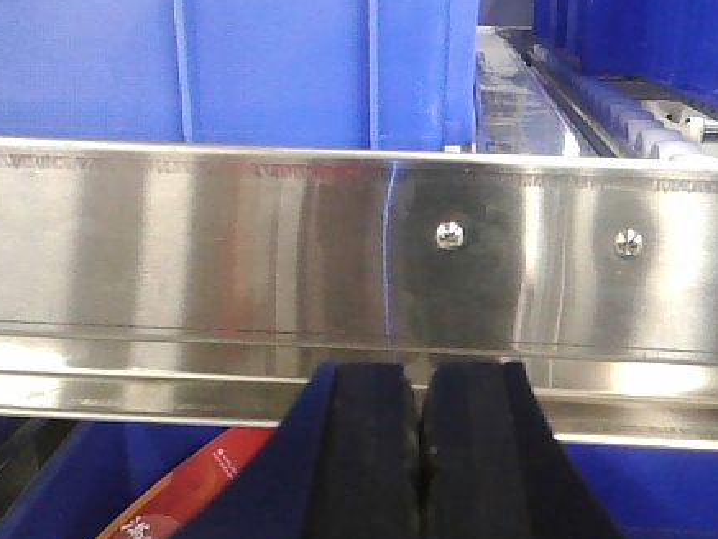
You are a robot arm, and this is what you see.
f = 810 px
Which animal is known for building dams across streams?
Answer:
The beaver
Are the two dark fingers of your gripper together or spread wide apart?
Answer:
Close together, nearly touching
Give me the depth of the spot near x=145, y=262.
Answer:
28.1 centimeters
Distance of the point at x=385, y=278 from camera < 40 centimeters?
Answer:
yep
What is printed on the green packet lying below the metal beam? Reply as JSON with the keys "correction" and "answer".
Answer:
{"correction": "The packet is red, not green", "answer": "White characters and a small white emblem"}
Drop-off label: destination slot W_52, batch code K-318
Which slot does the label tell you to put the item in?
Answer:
Slot W_52
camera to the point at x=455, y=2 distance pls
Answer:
26.3 centimeters
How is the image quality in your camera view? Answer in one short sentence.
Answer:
The picture is bright but rather grainy and soft, with glare on the shiny metal.
